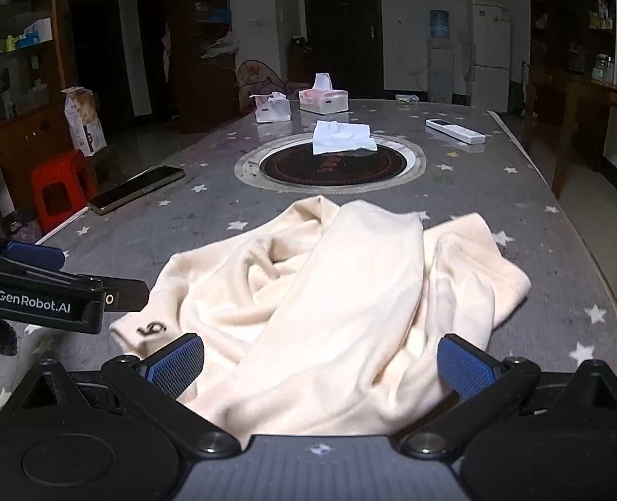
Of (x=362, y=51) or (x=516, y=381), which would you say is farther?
(x=362, y=51)

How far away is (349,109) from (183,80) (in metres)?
3.31

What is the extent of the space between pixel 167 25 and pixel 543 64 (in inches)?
174.62

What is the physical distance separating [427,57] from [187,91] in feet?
10.07

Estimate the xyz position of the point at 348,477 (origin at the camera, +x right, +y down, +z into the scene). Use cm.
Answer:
(0.6, 3.5, 4.8)

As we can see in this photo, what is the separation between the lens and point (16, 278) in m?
0.11

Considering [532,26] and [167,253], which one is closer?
[167,253]

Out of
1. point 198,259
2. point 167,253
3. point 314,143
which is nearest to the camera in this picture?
point 198,259

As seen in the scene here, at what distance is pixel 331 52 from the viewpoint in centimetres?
441.7

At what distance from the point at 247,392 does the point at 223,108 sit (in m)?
4.24

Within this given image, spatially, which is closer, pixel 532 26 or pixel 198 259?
pixel 198 259

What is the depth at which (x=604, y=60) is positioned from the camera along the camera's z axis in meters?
1.69

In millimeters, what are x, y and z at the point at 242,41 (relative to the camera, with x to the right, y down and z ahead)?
(-826, -2540, 3830)

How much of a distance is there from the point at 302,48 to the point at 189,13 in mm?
1590

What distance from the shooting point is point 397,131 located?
72.0 centimetres

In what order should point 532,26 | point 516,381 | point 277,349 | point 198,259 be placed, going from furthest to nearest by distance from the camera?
point 532,26
point 198,259
point 277,349
point 516,381

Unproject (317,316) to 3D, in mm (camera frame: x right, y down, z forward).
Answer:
(6, 44, 238)

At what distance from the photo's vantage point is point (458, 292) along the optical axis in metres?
0.24

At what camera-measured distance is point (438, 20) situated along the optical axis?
3766mm

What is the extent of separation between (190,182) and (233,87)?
4011 mm

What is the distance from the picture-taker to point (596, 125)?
84.76 inches

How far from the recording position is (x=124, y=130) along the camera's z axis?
14.166 ft

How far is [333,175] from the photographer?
0.53 m
